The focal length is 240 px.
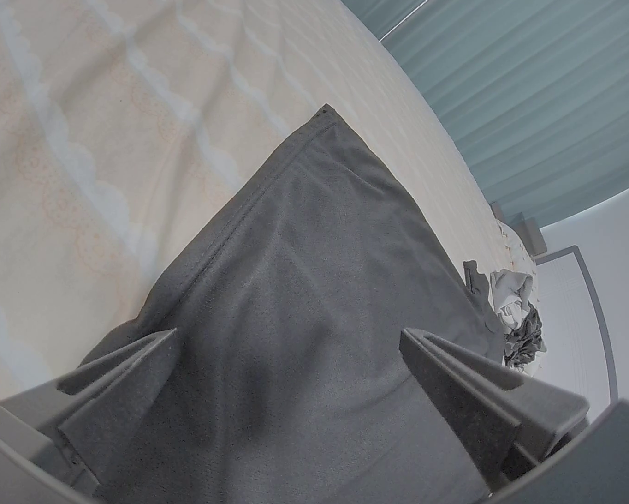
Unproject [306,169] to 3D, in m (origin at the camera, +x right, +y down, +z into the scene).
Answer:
(-0.006, -0.064, 0.179)

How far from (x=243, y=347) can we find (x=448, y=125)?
1.690 m

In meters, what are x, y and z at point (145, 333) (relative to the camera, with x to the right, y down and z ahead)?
(-0.071, 0.037, 0.086)

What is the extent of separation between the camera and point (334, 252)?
171 millimetres

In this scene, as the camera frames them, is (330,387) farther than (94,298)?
Yes

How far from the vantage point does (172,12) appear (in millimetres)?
128

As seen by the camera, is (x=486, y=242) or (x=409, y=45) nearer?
(x=486, y=242)

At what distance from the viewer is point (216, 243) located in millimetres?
119

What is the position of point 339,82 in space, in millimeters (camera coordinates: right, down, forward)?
(42, -246, 298)

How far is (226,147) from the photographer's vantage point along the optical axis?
142 mm

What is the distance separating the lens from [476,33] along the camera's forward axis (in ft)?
2.763

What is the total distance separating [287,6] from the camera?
0.305 meters

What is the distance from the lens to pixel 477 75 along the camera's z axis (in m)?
1.006

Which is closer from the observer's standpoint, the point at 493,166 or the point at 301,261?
the point at 301,261

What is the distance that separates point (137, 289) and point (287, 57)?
29.1cm

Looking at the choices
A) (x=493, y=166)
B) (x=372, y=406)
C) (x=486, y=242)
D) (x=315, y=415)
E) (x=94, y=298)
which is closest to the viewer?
(x=94, y=298)

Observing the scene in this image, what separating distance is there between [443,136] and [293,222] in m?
0.944

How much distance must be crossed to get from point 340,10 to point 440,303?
95.9cm

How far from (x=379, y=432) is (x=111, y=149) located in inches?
9.90

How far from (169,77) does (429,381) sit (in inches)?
8.76

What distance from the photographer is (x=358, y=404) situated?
0.150 m

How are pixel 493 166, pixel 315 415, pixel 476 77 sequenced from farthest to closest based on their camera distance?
pixel 493 166, pixel 476 77, pixel 315 415

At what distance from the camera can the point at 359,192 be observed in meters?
0.216
